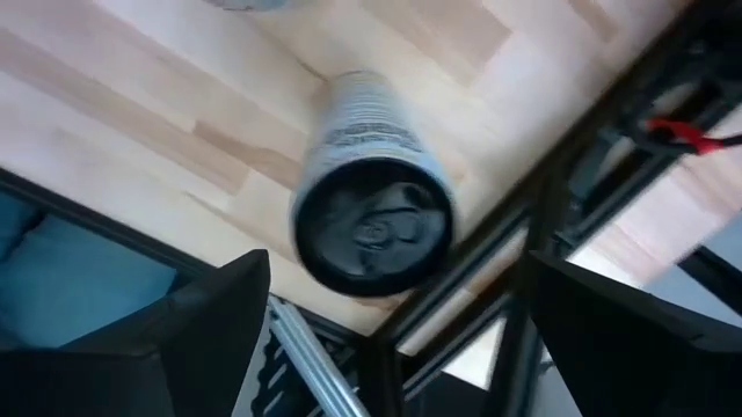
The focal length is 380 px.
Determine whether the white canned beverage at (372, 212) is within 0.018 m of the end-effector fingertips. Write 1 for yes and 0 for no. 0
